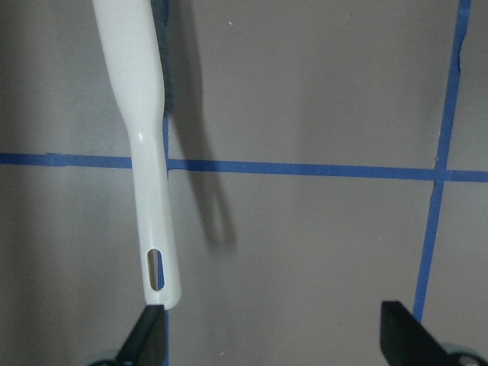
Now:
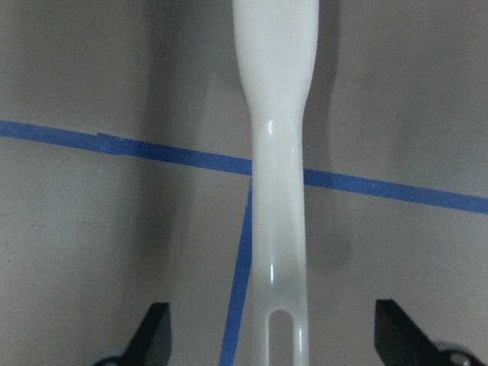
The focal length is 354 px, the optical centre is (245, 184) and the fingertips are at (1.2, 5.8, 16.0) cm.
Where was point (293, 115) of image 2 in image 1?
[152, 126]
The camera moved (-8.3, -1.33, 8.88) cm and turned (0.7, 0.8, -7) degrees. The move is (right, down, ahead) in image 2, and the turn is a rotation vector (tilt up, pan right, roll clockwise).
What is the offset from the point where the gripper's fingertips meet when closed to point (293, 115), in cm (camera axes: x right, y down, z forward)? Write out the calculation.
In image 1: (152, 126)
Lens distortion: small
Corrected for the turn = (152, 126) rotated by (-0.7, -0.8, 7) degrees = (154, 119)
Parallax in x = 154 - 293 = -139 px
Pixels from centre = 154 - 245 = -91 px
Depth = (focal length * move right - pixels from centre * move ahead) / parallax = (354 * (-8.3) - (-91) * 8.88) / (-139) = (-2938.2 - (-808.08)) / (-139) = -2130.12 / (-139) = 15.3 cm
Right of the camera = (x - centre x) * depth / focal length = (293 - 245) * 15.3 / 354 = 2.1 cm
Down from the camera = (y - centre y) * depth / focal length = (115 - 184) * 15.3 / 354 = -3.0 cm
From the fingertips = (right, down, depth) - fingertips = (2.1, -3.0, 15.3) - (1.2, 5.8, 16.0) = (0.9, -8.8, -0.7) cm
Between the fingers? no
